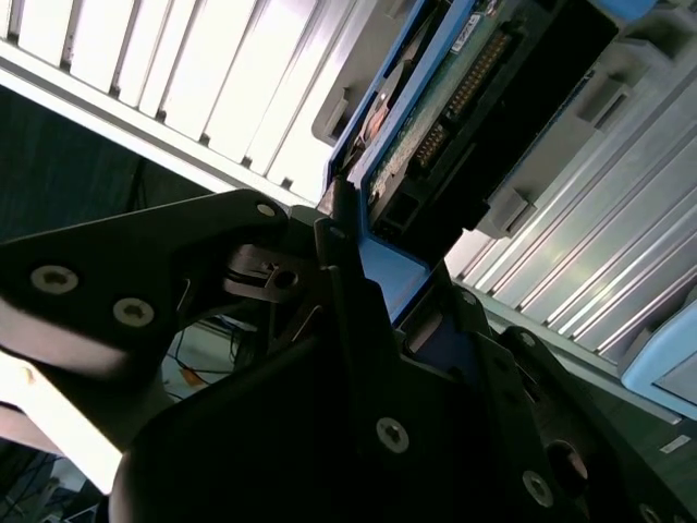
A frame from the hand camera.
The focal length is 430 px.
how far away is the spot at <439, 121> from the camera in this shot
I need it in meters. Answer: Approximately 0.123 meters
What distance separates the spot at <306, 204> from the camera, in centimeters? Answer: Approximately 40.2 centimeters
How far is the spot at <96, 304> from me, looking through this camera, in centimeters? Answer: Approximately 6.9 centimeters
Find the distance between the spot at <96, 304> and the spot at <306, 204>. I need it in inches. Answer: Approximately 13.3 inches
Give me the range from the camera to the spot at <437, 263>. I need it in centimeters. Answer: Approximately 14.0 centimeters
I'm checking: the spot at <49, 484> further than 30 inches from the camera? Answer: Yes
